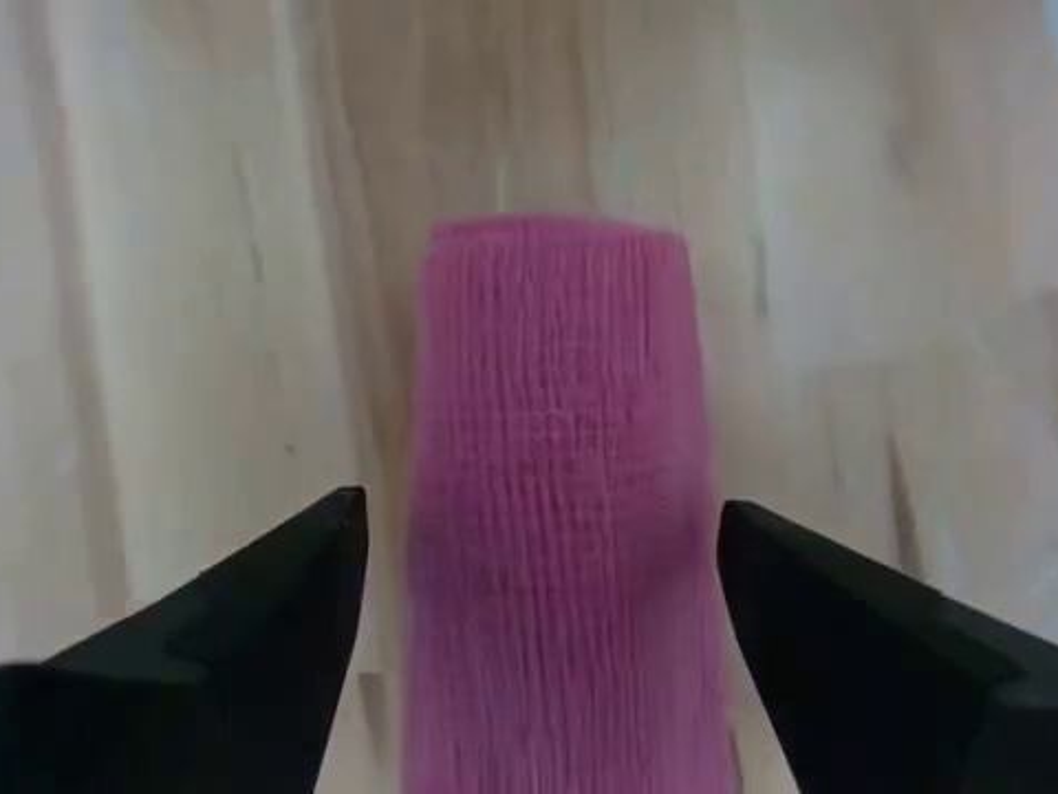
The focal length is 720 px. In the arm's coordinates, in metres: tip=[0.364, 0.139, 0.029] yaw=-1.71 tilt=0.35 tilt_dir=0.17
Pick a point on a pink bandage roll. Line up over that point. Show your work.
Pink bandage roll: at (563, 684)
Going straight down, the gripper lands at: (551, 521)
Gap right in the image ~ 0.001 m
Gap up in the image ~ -0.023 m
Image right, in the arm's axes = (cos(yaw), sin(yaw)) = (cos(-1.71), sin(-1.71)) = (-0.139, -0.990)
Image up, in the arm's axes = (-sin(yaw), cos(yaw)) = (0.990, -0.139)
Move = gap right * image right + gap up * image up = 0.001 * (-0.139, -0.990) + (-0.023) * (0.990, -0.139) = (-0.023, 0.002) m
Target = tip + move = (0.364, 0.139) + (-0.023, 0.002) = (0.341, 0.141) m
Distance to move = sqrt((-0.023)**2 + 0.002**2) = 0.023 m
Already lined up (within 0.02 m)? 0.023 >= 0.02, so no
